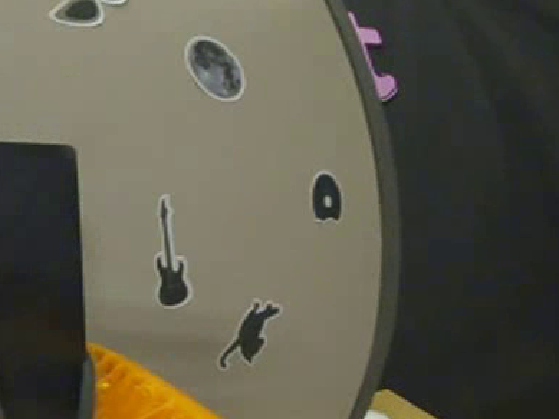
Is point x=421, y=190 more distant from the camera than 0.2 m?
Yes.

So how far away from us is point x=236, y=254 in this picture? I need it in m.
Somewhere near 0.16 m.

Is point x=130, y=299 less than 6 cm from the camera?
No.

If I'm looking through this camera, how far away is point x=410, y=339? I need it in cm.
Around 32 cm.

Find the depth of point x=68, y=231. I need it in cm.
It's about 10 cm away.

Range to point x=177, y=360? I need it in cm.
It's 14 cm away.

